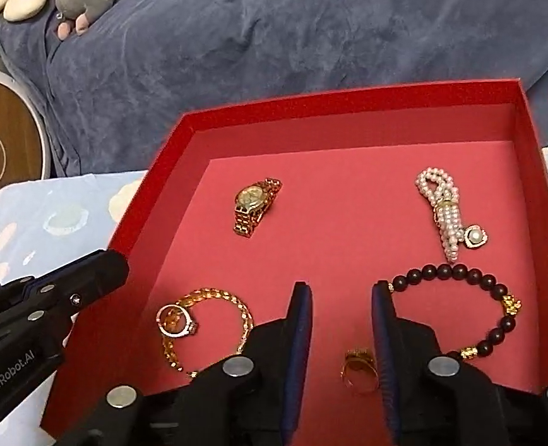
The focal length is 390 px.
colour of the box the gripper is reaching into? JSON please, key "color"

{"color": "red"}

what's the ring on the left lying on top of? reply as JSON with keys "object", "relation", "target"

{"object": "ring", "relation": "on", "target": "gold bracelet"}

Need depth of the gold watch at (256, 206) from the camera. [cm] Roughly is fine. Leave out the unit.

25

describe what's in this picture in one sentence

A black robot gripper reaches into a red box holding a gold watch, a gold bracelet, two rings, a dark beaded bracelet and a strand of pearl-like beads, with bluish-grey fabric behind it.

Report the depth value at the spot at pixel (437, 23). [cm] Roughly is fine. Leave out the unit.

53

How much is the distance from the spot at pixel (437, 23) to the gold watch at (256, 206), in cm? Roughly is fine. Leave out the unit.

50

